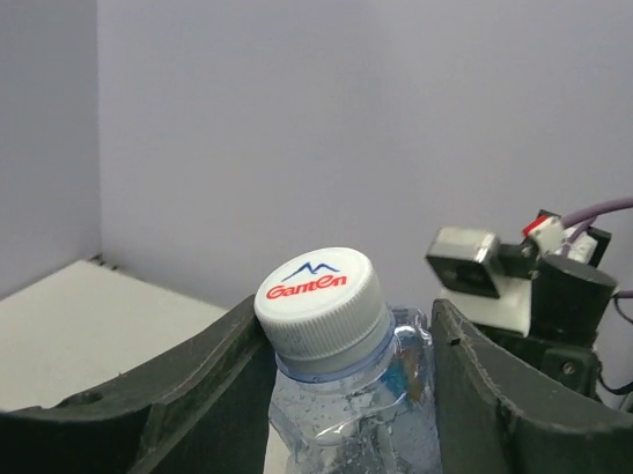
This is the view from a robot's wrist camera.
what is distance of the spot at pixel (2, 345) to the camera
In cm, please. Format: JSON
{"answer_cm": 78.4}

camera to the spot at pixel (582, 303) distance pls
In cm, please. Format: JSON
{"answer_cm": 31.2}

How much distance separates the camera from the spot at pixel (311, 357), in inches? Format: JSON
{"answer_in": 4.7}

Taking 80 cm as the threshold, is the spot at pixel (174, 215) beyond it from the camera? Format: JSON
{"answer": true}

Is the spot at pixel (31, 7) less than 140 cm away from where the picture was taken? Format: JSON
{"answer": true}

